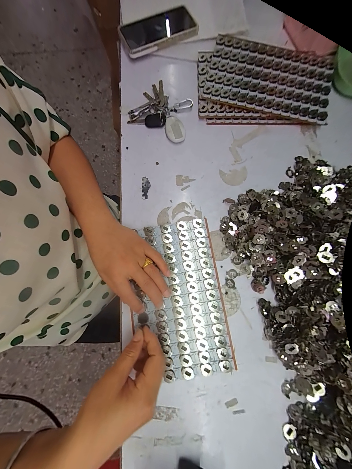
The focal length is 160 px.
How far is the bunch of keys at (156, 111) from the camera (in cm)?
33.5
